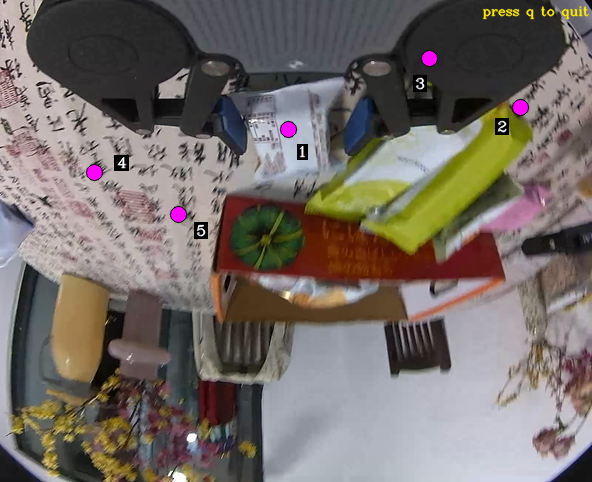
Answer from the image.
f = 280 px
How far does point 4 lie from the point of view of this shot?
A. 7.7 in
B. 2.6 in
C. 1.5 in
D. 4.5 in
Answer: A
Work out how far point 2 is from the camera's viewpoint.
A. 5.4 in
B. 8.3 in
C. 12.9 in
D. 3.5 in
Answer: A
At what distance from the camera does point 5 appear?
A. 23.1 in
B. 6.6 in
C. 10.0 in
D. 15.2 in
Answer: C
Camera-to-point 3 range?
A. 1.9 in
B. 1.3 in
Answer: A
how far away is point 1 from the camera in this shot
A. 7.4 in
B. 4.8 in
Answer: B
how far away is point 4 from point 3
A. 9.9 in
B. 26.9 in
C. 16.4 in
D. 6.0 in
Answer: A
